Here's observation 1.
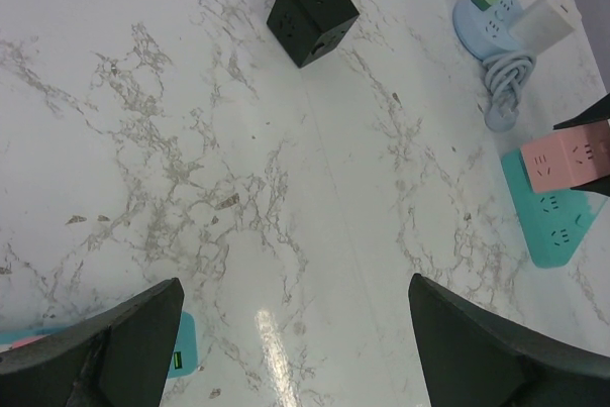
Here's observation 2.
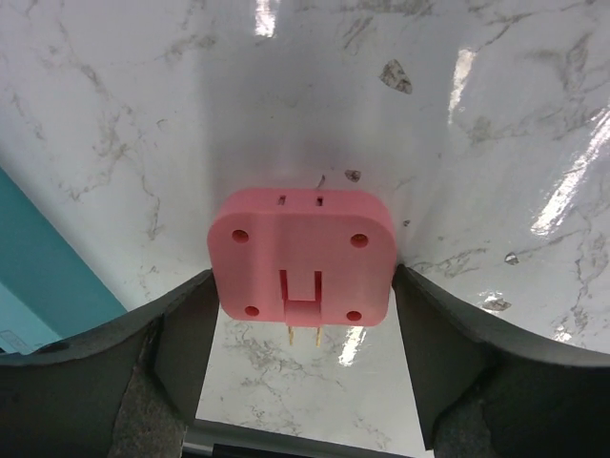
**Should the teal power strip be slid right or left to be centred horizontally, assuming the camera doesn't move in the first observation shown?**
Left.

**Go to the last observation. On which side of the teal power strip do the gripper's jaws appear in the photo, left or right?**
Right.

